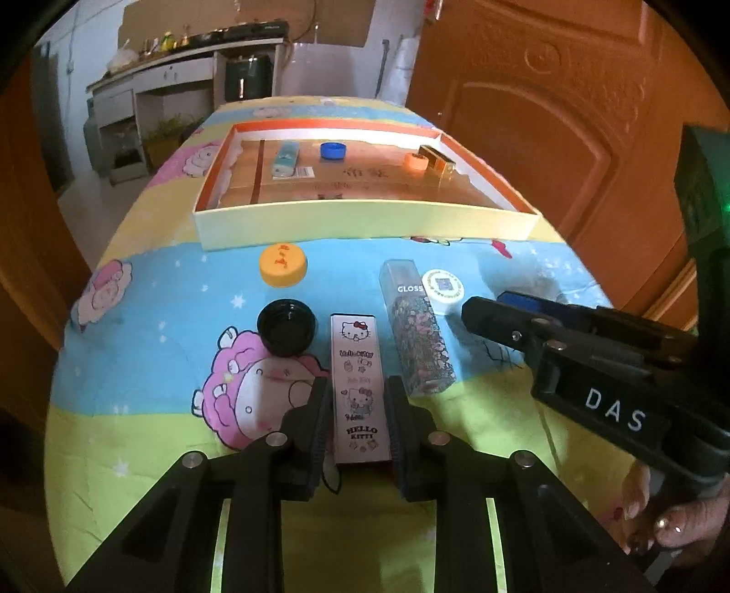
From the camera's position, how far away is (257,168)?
0.256 meters

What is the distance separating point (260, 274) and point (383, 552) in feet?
0.537

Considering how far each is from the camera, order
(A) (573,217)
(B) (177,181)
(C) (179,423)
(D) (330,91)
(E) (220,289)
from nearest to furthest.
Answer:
(C) (179,423)
(E) (220,289)
(B) (177,181)
(A) (573,217)
(D) (330,91)

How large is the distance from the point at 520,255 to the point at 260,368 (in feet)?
0.793

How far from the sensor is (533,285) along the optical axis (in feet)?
0.688

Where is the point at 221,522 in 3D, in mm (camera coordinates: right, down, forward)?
(-56, 86, 80)

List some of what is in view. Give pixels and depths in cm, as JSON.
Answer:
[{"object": "Hello Kitty box", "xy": [357, 387], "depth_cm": 12.0}, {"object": "black cap", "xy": [286, 326], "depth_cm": 14.2}, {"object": "orange cap", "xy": [417, 162], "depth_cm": 29.8}, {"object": "gloss box", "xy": [417, 326], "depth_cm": 14.1}, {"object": "yellow cap", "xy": [282, 264], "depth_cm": 16.3}, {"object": "tray", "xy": [365, 223], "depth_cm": 19.4}]

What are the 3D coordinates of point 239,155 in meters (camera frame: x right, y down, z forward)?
(-0.145, -0.188, 0.277)

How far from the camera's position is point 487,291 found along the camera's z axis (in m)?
0.192

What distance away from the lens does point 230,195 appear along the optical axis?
210mm

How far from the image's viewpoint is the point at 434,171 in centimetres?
31.0

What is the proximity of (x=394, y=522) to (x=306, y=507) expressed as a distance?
39 millimetres

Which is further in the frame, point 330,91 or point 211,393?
point 330,91

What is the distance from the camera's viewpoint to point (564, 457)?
0.394 feet

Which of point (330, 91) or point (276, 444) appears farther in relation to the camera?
point (330, 91)

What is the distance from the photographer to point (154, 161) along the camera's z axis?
1166mm

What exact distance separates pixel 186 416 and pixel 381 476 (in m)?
0.095

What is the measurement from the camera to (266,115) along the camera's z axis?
42.3 centimetres
